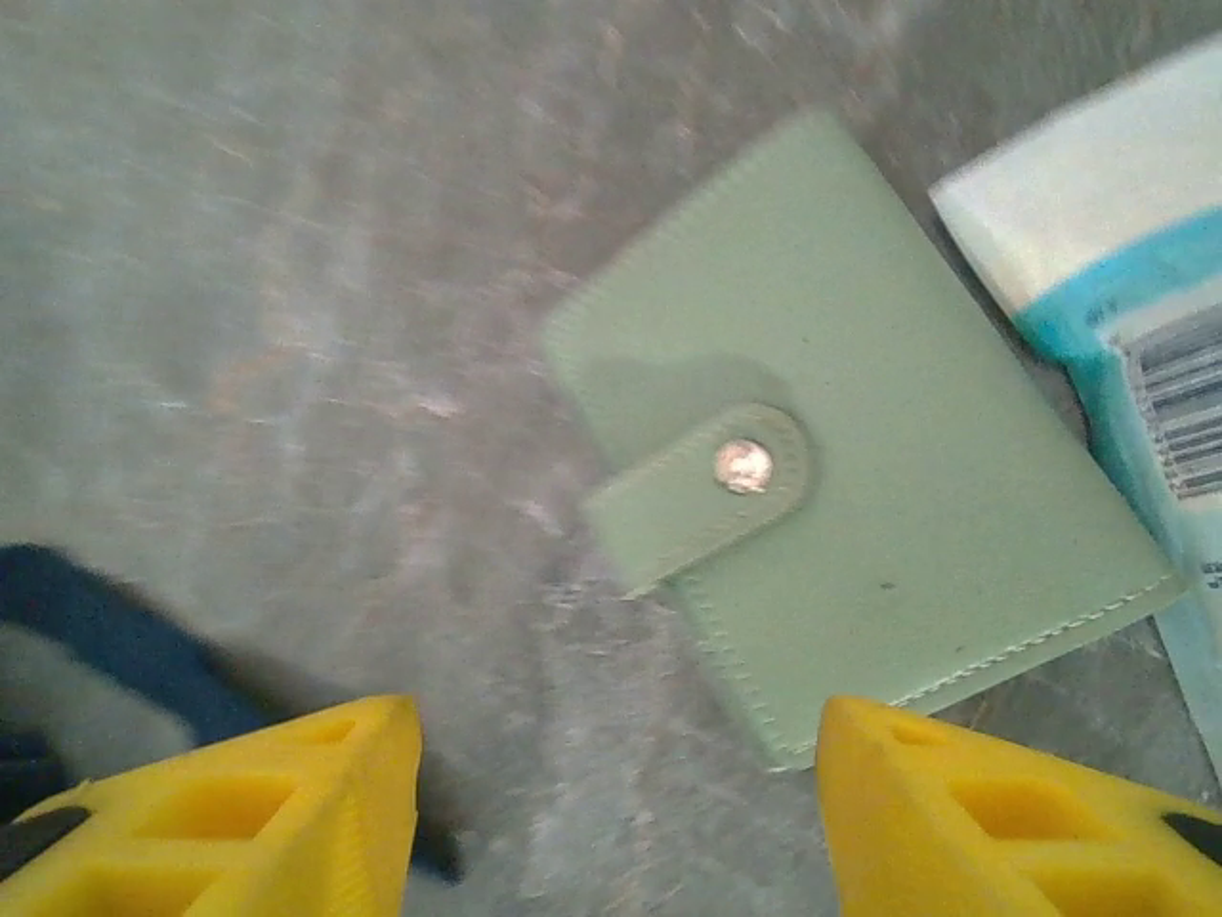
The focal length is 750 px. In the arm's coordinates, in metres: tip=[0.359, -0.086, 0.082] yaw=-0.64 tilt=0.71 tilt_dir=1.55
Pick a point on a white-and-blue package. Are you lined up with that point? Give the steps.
White-and-blue package: at (1127, 249)
Where the gripper would land if lowered vertically: (742, 667)
Offset right in the picture ≈ 0.065 m
Offset up in the picture ≈ 0.070 m
Picture right, in the arm's axes = (cos(yaw), sin(yaw)) = (cos(-0.64), sin(-0.64)) = (0.802, -0.597)
Picture up, in the arm's axes = (-sin(yaw), cos(yaw)) = (0.597, 0.802)
Move = offset right * picture right + offset up * picture up = 0.065 * (0.802, -0.597) + 0.070 * (0.597, 0.802) = (0.094, 0.017) m
Target = tip + move = (0.359, -0.086) + (0.094, 0.017) = (0.453, -0.069) m
Distance to move = sqrt(0.094^2 + 0.017^2) = 0.096 m
Lined up (within 0.02 m)? 0.096 >= 0.02, so no
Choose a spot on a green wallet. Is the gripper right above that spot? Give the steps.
Green wallet: at (860, 574)
Where the gripper would land if lowered vertically: (742, 667)
Offset right in the picture ≈ 0.022 m
Offset up in the picture ≈ 0.018 m
Picture right, in the arm's axes = (cos(yaw), sin(yaw)) = (cos(-0.64), sin(-0.64)) = (0.802, -0.597)
Picture up, in the arm's axes = (-sin(yaw), cos(yaw)) = (0.597, 0.802)
Move = offset right * picture right + offset up * picture up = 0.022 * (0.802, -0.597) + 0.018 * (0.597, 0.802) = (0.028, 0.001) m
Target = tip + move = (0.359, -0.086) + (0.028, 0.001) = (0.387, -0.085) m
Distance to move = sqrt(0.028^2 + 0.001^2) = 0.028 m
Lined up (within 0.02 m)? 0.028 >= 0.02, so no
